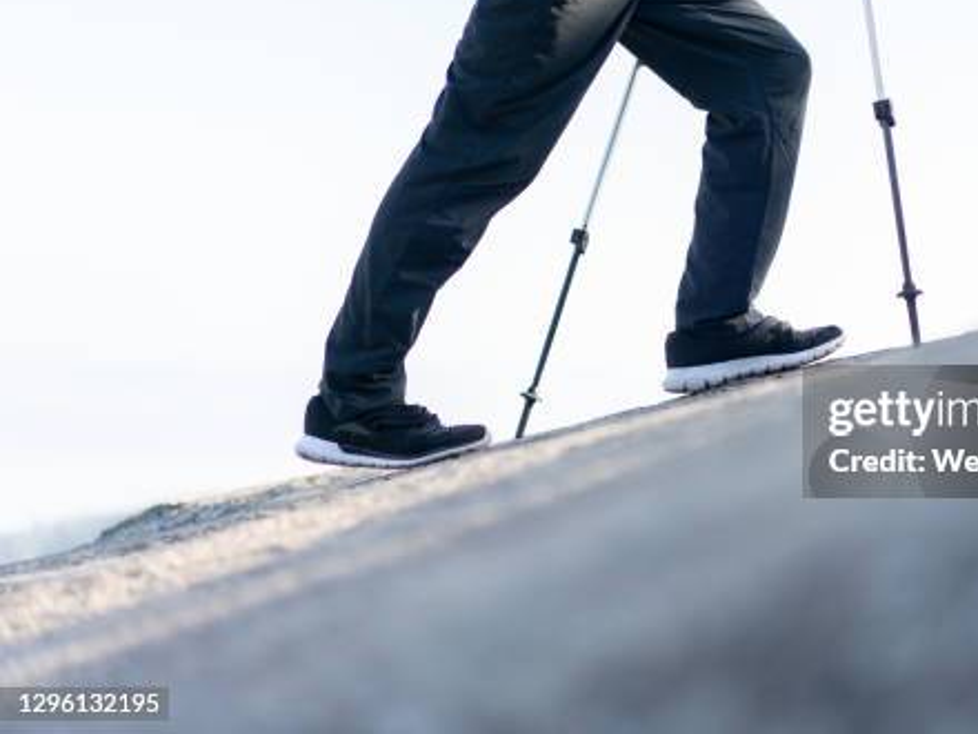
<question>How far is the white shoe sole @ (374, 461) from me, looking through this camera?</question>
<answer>320 cm</answer>
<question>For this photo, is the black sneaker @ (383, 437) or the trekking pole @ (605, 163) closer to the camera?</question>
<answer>the black sneaker</answer>
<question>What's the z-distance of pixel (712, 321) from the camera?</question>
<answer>334 cm</answer>
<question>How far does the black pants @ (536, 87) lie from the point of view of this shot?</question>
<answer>315 cm</answer>
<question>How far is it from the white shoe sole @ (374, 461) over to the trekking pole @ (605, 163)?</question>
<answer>102 cm</answer>
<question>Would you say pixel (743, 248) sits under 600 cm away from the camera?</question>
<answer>yep</answer>
